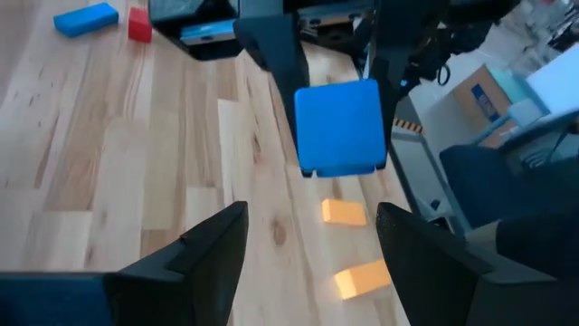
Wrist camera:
(1) Which side of the blue bar, left or right in the camera view, faces away from the block at (x=339, y=127)?
Solution: left
(2) Moving a pointer leftward across the image, is the blue bar reached after the block at (x=339, y=127)?
Solution: yes
(3) If depth keying removed only the more distant of the red cube at (x=138, y=25) and the block at (x=339, y=127), would the block at (x=339, y=127) stay in the picture?
Solution: yes
